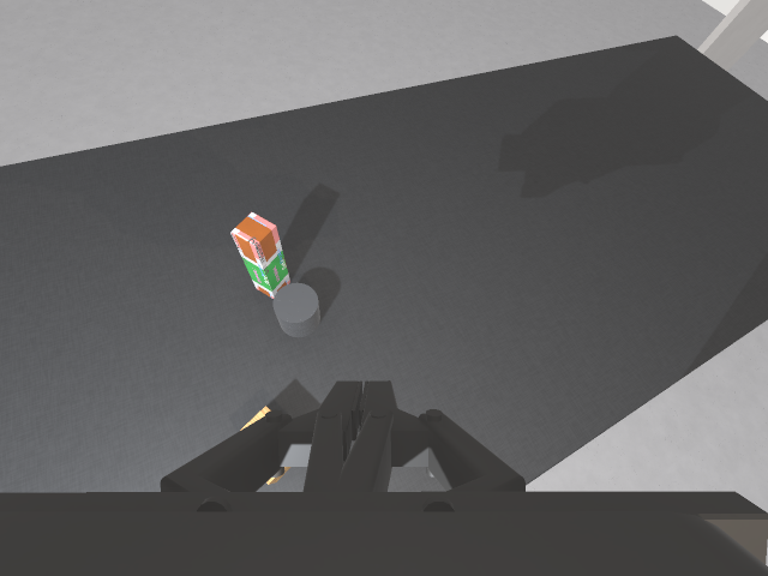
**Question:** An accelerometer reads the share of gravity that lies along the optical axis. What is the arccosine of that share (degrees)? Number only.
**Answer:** 28

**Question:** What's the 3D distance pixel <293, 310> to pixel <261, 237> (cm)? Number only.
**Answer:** 10

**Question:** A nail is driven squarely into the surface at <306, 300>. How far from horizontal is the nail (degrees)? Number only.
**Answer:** 90

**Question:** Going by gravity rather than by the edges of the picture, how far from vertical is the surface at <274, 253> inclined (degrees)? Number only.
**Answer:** 0

